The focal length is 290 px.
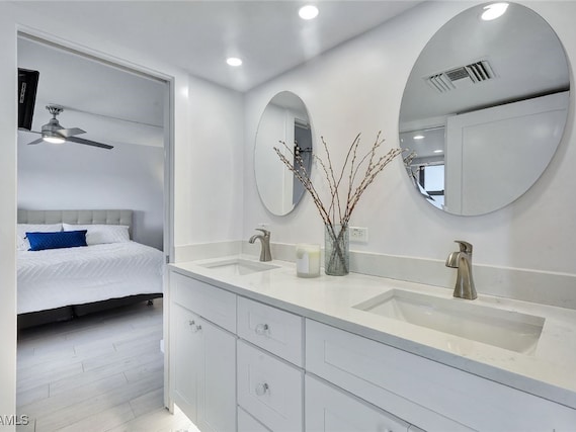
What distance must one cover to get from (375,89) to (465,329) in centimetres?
118

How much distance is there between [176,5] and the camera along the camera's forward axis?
52.9 inches

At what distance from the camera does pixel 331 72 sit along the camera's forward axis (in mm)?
1717

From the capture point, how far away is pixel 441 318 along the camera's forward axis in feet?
3.76

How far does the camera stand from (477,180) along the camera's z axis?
4.02 ft

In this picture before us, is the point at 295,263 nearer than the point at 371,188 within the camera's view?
No

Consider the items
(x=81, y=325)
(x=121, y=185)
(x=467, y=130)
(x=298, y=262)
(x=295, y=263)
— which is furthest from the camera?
(x=121, y=185)

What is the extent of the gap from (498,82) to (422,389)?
1.16 metres

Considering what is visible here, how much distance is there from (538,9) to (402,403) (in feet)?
4.69

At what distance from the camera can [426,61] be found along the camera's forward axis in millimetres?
1348

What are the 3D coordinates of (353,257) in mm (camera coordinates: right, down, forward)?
(352, 223, 1580)

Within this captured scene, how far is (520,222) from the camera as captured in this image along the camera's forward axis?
3.72 ft

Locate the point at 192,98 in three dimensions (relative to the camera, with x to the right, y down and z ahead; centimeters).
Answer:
(-65, -80, 199)

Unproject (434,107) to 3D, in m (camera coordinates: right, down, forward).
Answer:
(0.66, -0.49, 1.34)

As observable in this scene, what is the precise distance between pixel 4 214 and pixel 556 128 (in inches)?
89.4

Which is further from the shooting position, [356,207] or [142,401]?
[142,401]

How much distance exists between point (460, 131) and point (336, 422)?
4.03 feet

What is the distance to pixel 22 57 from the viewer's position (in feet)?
6.62

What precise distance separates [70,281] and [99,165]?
2.71 metres

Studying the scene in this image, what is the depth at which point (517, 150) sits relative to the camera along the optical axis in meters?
1.13

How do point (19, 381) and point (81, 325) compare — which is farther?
point (81, 325)

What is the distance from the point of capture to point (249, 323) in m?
1.26

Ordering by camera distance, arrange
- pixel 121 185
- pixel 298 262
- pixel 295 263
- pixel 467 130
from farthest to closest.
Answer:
pixel 121 185 > pixel 295 263 > pixel 298 262 > pixel 467 130
